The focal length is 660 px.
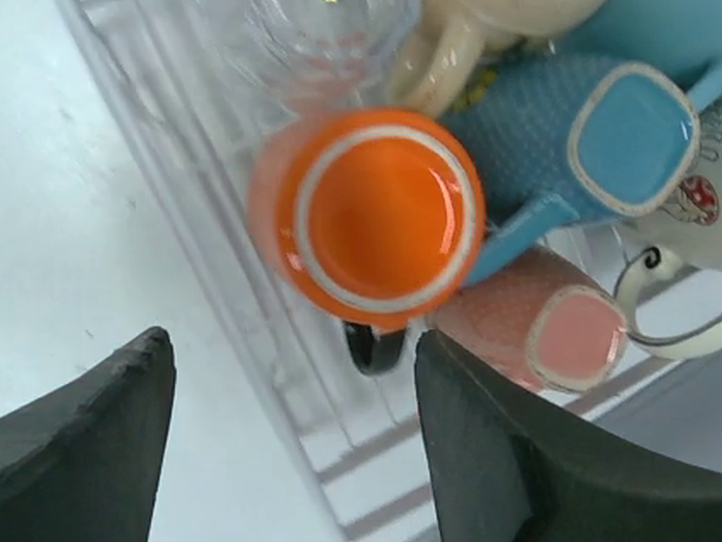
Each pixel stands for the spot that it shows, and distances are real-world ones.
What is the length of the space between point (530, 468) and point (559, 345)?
198 mm

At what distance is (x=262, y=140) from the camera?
13.97 inches

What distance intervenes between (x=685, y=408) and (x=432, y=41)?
1.135ft

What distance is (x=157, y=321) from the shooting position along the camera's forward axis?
1.170 ft

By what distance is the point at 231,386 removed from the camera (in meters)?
0.375

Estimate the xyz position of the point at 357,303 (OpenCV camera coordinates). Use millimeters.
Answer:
(-2, 12, 249)

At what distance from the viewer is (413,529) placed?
0.427 meters

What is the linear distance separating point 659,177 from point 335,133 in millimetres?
121

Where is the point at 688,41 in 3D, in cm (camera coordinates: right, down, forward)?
(13.0, -9.2, 27.4)

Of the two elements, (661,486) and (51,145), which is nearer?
(661,486)

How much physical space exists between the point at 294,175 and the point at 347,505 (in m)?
0.249

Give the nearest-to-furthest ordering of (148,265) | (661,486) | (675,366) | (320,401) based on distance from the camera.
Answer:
(661,486) < (148,265) < (320,401) < (675,366)

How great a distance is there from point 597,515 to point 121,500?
7.4 cm

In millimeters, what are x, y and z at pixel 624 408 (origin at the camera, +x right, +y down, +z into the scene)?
(179, 94, 467)

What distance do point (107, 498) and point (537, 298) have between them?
205 millimetres

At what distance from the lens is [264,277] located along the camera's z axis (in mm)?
368

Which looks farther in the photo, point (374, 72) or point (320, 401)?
point (320, 401)

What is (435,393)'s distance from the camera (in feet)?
0.437

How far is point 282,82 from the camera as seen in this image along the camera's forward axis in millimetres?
248

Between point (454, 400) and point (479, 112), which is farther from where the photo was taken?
point (479, 112)

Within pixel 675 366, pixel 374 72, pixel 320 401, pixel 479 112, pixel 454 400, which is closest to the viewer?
pixel 454 400

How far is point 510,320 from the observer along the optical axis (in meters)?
0.273

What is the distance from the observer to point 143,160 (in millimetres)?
339
